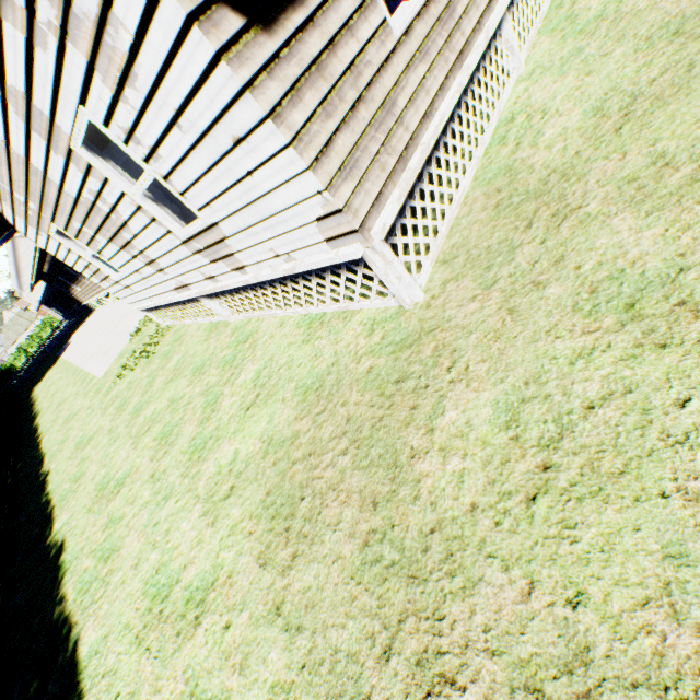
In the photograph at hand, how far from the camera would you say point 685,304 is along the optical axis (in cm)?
240

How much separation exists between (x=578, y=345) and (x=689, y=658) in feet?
6.02

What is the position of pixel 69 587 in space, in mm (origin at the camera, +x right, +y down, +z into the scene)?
(-4440, 3765, 5539)

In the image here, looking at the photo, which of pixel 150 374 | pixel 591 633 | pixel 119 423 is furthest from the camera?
pixel 150 374

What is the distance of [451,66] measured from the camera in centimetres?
445

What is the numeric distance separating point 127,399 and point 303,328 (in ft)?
22.3

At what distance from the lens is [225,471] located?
4676 mm

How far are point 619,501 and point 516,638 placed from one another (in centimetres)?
98

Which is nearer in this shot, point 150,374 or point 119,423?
point 119,423

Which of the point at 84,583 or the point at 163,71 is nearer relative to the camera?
the point at 163,71

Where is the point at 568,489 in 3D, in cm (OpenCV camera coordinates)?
(138, 88, 222)

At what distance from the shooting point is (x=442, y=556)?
2453 millimetres

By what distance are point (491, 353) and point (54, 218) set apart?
336 inches

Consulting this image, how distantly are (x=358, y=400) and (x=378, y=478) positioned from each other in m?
0.96

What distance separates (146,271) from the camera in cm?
738

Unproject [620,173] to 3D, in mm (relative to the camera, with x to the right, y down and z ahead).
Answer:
(2625, -1713, 3395)

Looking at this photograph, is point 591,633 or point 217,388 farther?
point 217,388

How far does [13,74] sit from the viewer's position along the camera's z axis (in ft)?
11.9

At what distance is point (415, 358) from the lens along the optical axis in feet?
12.1

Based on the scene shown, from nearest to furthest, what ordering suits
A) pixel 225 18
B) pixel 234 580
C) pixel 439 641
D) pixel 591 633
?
pixel 591 633 → pixel 439 641 → pixel 225 18 → pixel 234 580

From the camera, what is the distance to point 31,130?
4.45 metres

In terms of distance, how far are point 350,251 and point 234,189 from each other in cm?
140

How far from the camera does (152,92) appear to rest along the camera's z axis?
302 centimetres
